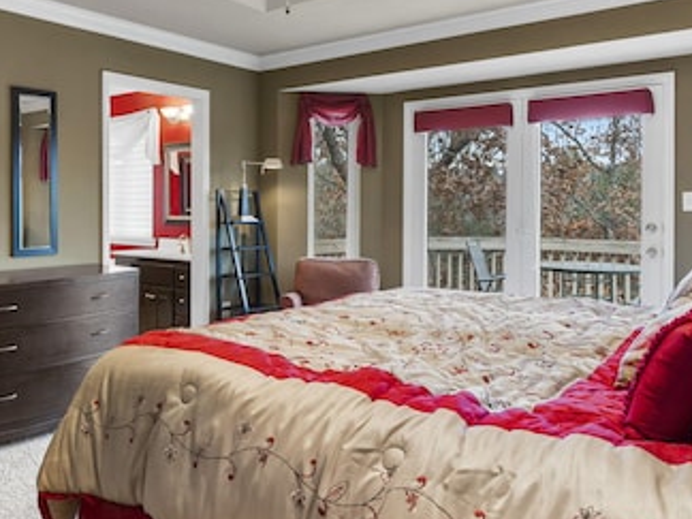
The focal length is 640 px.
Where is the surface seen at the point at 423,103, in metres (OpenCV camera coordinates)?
(0.63, -1.29, 5.26)

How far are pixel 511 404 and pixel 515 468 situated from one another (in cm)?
36

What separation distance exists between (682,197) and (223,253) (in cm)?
329

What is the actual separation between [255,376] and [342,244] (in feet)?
12.9

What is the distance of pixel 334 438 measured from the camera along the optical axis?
4.68 ft

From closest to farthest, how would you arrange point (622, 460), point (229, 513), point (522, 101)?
point (622, 460) < point (229, 513) < point (522, 101)

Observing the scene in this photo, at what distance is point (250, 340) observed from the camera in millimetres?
2038

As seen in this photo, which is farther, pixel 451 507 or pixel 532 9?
pixel 532 9

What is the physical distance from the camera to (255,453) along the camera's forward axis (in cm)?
151

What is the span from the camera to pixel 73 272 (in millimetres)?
3613

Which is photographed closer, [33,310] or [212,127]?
[33,310]

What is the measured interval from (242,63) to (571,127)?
2.59 metres

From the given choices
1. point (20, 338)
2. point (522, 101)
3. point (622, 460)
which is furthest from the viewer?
point (522, 101)

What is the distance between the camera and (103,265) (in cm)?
401

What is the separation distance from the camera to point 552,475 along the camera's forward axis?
1196mm

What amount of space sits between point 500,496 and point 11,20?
3738 mm

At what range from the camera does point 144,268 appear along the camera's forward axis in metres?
5.33

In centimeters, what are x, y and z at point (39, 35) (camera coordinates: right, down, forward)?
(-188, -137, 372)

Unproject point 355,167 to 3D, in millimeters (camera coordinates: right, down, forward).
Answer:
(69, -812, 5579)

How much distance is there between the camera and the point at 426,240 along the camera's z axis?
17.8 feet

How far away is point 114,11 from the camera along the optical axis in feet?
12.8

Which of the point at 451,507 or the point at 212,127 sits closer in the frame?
the point at 451,507

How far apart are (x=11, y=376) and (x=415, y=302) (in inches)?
81.4
